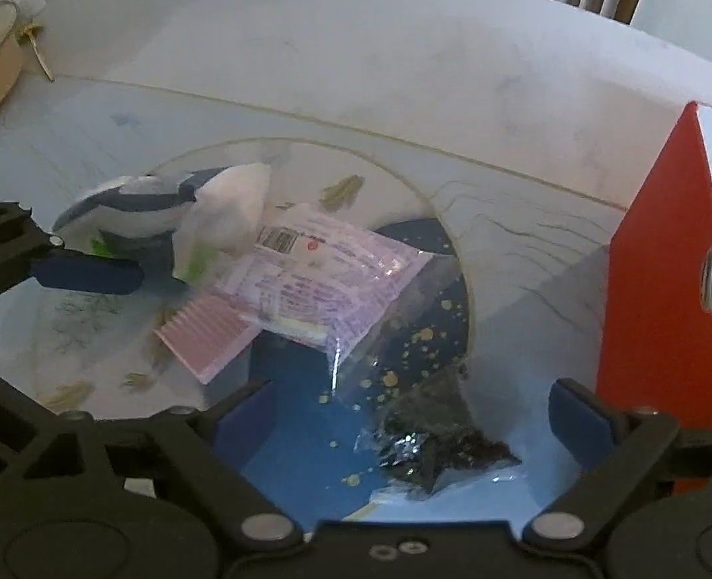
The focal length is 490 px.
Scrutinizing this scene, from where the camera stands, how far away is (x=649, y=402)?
14.1cm

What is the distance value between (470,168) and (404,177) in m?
0.039

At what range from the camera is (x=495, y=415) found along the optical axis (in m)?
0.200

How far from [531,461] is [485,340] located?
5.9 centimetres

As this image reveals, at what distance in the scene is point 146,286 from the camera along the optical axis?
24.0 cm

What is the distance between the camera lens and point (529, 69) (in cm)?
33.3

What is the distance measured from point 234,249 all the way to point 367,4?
0.301 meters

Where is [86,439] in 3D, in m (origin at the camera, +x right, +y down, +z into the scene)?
(-0.049, 0.027, 0.077)

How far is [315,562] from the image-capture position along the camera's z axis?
0.053 meters

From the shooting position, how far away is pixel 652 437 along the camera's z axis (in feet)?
0.242

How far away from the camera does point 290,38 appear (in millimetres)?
368

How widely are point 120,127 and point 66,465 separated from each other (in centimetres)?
31.5

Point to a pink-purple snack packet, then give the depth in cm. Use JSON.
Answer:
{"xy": [320, 275], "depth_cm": 19.0}

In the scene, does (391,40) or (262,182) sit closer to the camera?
(262,182)

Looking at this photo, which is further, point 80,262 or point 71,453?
point 80,262

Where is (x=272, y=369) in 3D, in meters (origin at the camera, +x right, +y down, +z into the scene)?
(-0.037, 0.035, 0.217)

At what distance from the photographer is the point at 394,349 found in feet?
0.719

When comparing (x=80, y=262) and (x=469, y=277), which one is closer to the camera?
(x=80, y=262)
